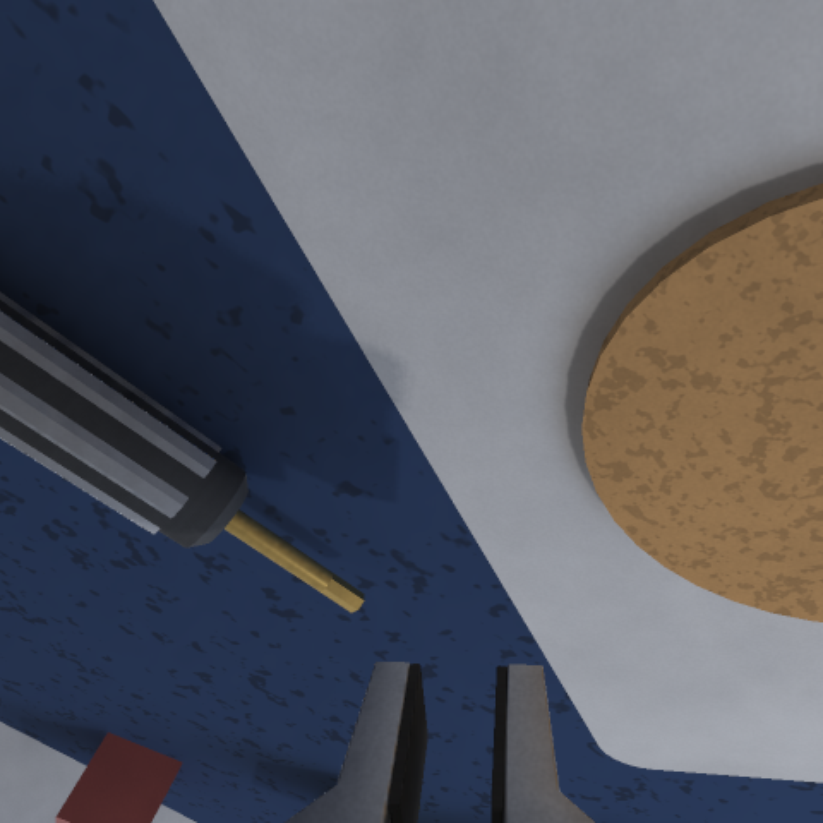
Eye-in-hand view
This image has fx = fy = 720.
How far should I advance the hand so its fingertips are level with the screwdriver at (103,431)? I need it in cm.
About 3.6 cm.
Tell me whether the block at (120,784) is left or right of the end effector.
I'm going with left.
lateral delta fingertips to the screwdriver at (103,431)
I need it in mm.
71 mm to the left.
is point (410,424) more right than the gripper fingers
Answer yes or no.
no
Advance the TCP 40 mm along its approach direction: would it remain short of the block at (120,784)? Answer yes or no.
yes
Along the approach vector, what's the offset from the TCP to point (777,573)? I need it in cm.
Approx. 2.5 cm.
